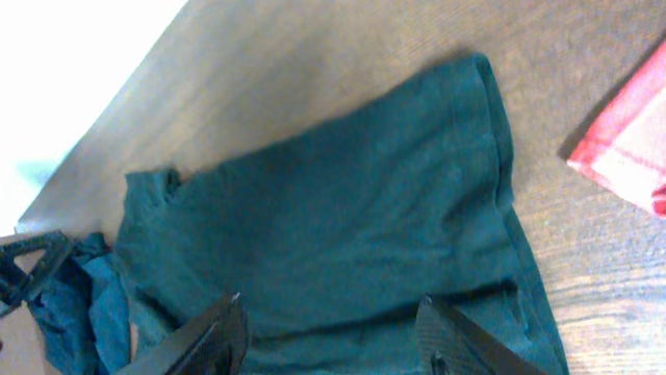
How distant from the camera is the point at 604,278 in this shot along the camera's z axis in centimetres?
19.2

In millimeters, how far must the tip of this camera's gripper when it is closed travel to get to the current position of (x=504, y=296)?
164

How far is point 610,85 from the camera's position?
0.185 m

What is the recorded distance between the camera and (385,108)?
0.850 feet

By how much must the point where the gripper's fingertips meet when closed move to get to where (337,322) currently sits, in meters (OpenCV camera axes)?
(0.007, 0.085, 0.204)

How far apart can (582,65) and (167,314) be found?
51.7 cm

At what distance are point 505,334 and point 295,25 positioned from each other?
29.5cm

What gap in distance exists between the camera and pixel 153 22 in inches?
16.17

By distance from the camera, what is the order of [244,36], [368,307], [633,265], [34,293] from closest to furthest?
[633,265]
[368,307]
[244,36]
[34,293]

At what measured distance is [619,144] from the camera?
17.9 cm

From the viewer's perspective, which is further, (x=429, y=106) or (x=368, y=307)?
(x=368, y=307)

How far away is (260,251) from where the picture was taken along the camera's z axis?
1.145 ft

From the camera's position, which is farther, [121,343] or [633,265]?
[121,343]

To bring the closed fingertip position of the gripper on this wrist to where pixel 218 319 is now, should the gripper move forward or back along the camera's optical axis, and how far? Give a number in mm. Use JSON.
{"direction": "back", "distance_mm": 20}

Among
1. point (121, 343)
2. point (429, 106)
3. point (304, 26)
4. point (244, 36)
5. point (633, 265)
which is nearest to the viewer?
point (633, 265)

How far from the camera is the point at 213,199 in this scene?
387 millimetres

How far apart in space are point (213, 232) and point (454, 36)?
315mm

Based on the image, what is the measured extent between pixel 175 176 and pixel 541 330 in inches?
16.03

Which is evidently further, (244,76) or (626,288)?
(244,76)

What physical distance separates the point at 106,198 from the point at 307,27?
0.458 metres

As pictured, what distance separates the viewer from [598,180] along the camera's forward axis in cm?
18.7

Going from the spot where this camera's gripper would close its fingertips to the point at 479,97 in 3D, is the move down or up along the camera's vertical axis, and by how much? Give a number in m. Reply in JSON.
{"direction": "up", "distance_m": 0.093}

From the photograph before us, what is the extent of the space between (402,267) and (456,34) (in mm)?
171

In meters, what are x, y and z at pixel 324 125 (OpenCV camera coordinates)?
(-0.005, -0.053, 0.293)

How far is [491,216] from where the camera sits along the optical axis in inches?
8.57

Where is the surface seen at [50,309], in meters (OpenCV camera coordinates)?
(-0.442, 0.195, 0.529)

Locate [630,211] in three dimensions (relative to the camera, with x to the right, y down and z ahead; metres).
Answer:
(0.165, 0.014, 0.184)
